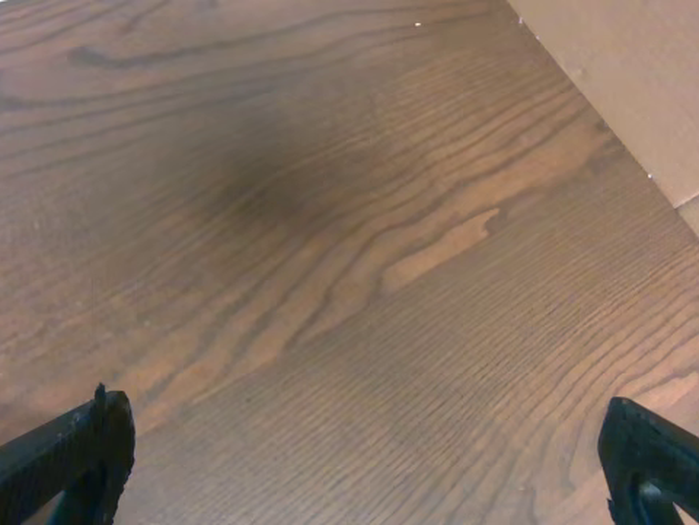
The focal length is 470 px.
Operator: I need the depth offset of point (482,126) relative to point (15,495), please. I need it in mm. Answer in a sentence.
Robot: Depth-wise, point (482,126) exceeds point (15,495) by 342mm.
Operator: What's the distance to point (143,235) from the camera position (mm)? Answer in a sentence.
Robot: Judging by eye, point (143,235) is 330mm from the camera.
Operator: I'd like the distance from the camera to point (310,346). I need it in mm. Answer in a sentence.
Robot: Relative to the camera, point (310,346) sits at a depth of 321mm.
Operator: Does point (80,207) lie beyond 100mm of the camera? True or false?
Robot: true
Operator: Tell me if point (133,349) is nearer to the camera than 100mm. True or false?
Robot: false
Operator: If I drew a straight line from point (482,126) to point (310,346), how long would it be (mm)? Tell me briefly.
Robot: Straight-line distance, point (482,126) to point (310,346): 242mm.
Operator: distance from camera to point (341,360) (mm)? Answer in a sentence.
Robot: The distance from the camera to point (341,360) is 320mm.
